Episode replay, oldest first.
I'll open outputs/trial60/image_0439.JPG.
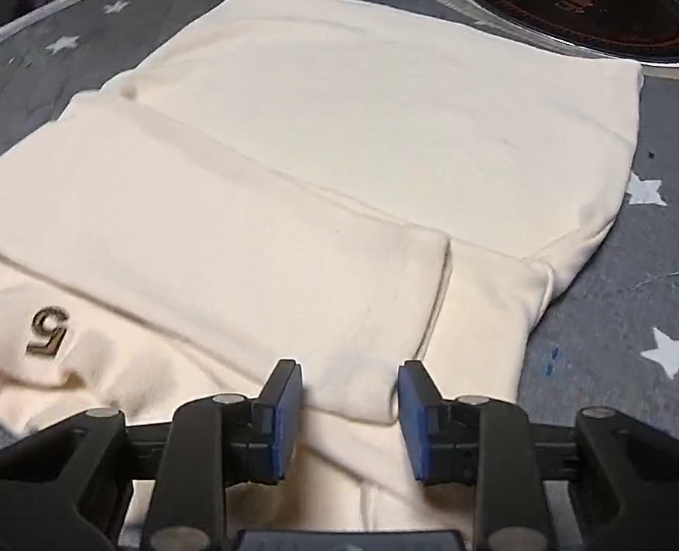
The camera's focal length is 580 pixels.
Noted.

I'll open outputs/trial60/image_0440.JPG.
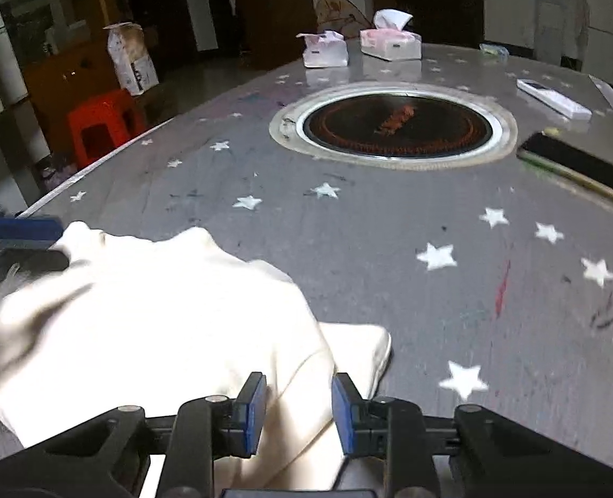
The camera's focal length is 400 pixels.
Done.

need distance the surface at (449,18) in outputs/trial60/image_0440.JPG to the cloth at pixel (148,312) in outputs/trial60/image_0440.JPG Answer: 191.7 inches.
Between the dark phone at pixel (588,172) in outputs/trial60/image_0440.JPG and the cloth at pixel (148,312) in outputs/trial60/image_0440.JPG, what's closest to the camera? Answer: The cloth.
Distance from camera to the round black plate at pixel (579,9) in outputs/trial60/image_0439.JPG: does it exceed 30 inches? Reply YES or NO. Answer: NO.
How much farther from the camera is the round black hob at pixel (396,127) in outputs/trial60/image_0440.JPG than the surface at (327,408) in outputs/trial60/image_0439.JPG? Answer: 11.2 inches.
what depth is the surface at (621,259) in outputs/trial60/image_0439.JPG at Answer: 9.0 inches.
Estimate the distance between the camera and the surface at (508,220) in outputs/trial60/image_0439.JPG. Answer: 9.2 inches.
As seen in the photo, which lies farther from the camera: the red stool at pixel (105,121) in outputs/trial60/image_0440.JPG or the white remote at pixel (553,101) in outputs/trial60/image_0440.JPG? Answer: The red stool.
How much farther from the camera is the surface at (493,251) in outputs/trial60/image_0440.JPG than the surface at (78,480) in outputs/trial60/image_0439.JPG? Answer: 7.5 inches.
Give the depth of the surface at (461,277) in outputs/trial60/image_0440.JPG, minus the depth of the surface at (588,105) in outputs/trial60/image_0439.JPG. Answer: -1.9 inches.
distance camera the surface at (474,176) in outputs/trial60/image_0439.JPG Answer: 10.0 inches.
